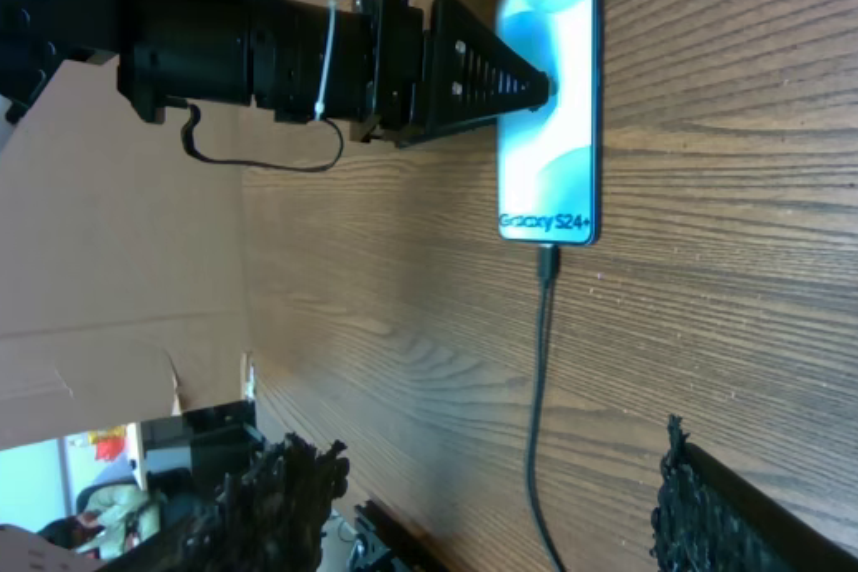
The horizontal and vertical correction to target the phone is 0.028 m to the right and 0.080 m up.
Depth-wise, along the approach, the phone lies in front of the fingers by 0.282 m.
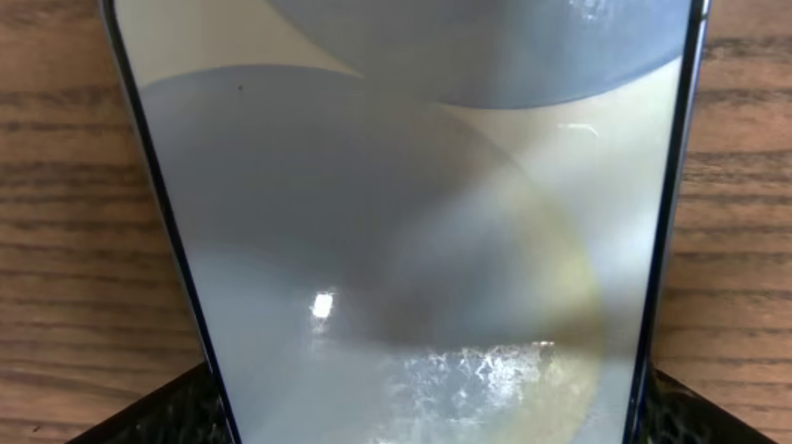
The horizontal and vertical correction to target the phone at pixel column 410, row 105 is 0.002 m to the left and 0.058 m up.
